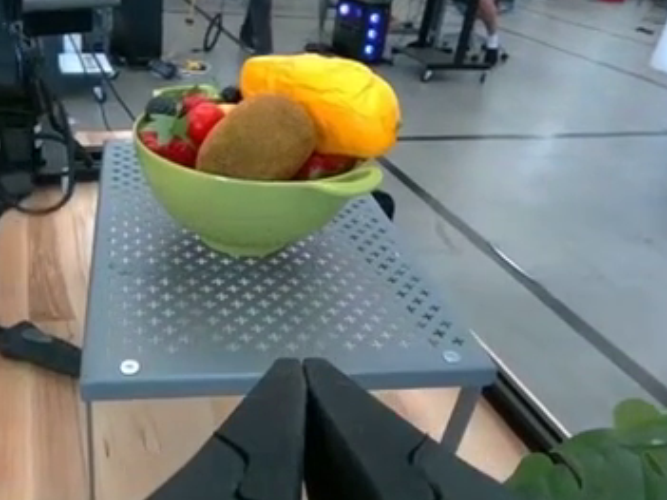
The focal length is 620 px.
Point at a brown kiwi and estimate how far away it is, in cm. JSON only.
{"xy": [257, 145], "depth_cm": 34.3}
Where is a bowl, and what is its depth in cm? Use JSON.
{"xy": [249, 217], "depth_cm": 35.5}
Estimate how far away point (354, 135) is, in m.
0.367
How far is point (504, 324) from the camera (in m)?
2.161
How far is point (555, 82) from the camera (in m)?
5.255
